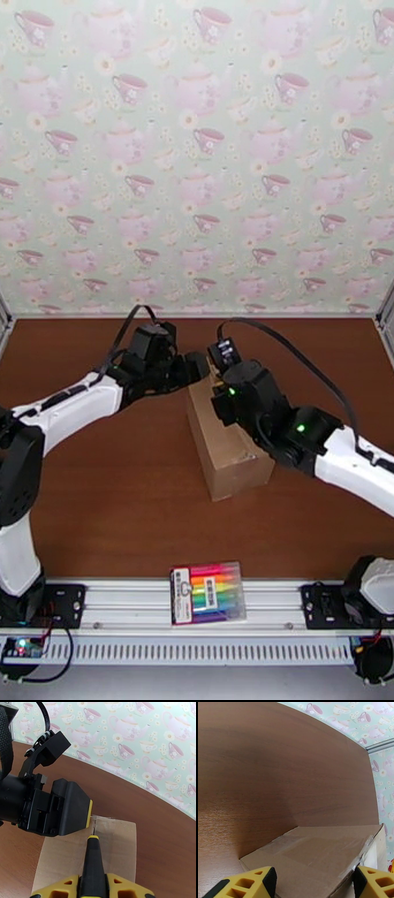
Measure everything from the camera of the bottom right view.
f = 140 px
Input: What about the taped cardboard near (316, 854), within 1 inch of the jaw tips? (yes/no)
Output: No
